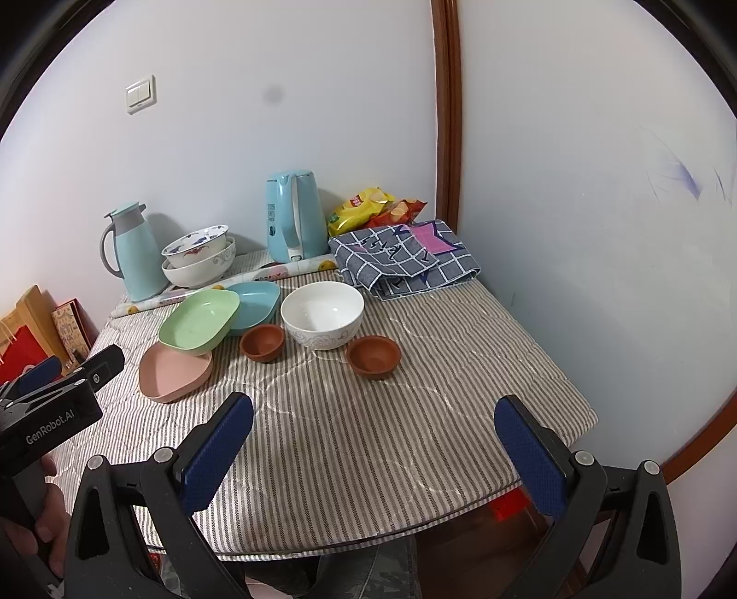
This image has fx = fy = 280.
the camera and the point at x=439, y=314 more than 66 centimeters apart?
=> no
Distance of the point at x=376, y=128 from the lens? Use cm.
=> 63.1 centimeters
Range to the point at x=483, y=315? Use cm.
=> 47.7 centimeters
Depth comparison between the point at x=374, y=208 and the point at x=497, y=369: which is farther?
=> the point at x=374, y=208
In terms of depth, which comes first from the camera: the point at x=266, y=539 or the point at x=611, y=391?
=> the point at x=266, y=539
